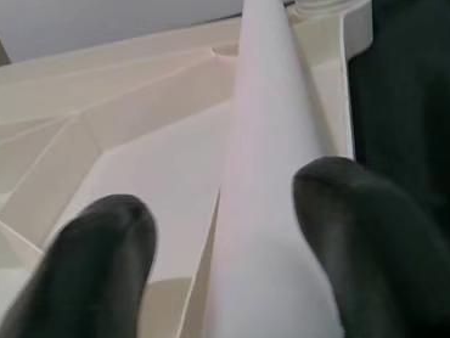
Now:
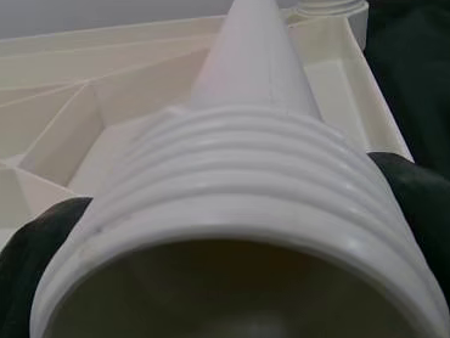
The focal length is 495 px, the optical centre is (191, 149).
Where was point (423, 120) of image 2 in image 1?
[405, 134]
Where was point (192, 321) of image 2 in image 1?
out of view
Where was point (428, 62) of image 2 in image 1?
[430, 58]
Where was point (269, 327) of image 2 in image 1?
out of view
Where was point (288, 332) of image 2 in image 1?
out of view
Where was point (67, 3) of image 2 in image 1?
[82, 16]
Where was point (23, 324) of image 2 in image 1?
on the gripper
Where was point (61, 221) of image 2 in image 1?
on the gripper
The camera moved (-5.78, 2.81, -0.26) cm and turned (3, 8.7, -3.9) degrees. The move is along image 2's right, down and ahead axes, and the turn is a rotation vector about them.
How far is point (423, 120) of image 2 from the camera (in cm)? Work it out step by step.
Match in image 1: (405, 134)
Lens distortion: small
Without the rotation = (405, 134) rotated by (-3, -8.7, 3.9) degrees = (320, 171)
Disparity in x = 320 - 423 = -103 px
Pixels from centre = 320 - 191 = 129 px
Depth = (focal length * move right - pixels from centre * move ahead) / disparity = (495 * (-5.78) - 129 * (-0.26)) / (-103) = (-2861.1 - (-33.54)) / (-103) = -2827.56 / (-103) = 27.5 cm
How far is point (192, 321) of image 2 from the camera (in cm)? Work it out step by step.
Match in image 1: out of view, so can't triangulate
Depth ~ 7.9 cm
